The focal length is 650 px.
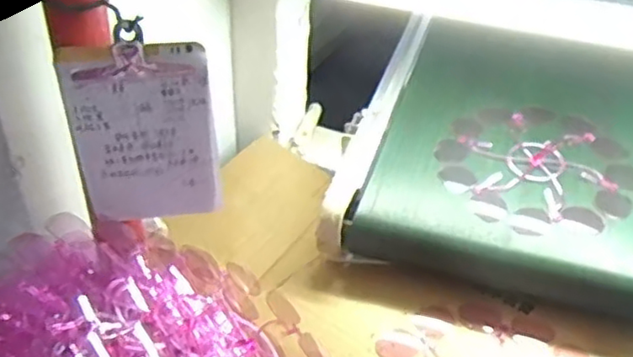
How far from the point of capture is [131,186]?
721 millimetres

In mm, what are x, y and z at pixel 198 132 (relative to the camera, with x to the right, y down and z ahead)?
(-126, -49, 693)

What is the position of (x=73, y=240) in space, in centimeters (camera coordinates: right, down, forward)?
(-24.8, 6.3, 66.1)

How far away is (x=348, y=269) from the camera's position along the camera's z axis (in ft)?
3.161

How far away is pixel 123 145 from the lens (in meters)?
0.688

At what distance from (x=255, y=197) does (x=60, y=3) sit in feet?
1.642

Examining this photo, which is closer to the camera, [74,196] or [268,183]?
[74,196]

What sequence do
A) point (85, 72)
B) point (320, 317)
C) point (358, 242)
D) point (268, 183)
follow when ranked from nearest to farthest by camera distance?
point (85, 72) → point (320, 317) → point (358, 242) → point (268, 183)

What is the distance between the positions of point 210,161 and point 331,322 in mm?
281

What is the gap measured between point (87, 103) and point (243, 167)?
0.439 m

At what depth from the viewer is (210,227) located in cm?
95.5

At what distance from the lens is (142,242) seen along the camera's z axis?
75.4 centimetres

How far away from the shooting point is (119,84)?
649 millimetres

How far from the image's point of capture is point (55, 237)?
2.123ft

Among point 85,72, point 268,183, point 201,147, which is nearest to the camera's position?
point 85,72

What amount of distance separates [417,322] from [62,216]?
1.554 ft

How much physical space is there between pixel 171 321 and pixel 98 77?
253 millimetres

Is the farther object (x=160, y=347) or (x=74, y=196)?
(x=74, y=196)

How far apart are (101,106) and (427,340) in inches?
19.60

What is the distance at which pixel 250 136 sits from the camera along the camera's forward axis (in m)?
1.179

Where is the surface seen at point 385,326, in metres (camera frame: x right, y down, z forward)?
(0.091, 0.196, 0.861)

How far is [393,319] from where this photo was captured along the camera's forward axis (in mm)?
871

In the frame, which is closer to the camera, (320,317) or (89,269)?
(89,269)
